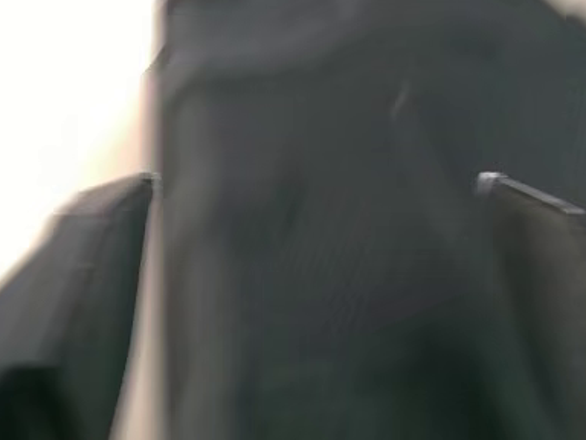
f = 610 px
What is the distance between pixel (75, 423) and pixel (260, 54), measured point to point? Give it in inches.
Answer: About 6 in apart.
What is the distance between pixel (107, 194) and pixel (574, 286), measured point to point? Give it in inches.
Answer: About 3 in apart.
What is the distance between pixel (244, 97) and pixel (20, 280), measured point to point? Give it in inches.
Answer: About 4 in apart.
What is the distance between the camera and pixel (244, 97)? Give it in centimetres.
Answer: 17 cm from the camera.
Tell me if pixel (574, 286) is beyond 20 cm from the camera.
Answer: No.
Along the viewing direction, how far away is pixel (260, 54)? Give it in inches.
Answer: I'd say 7 in.
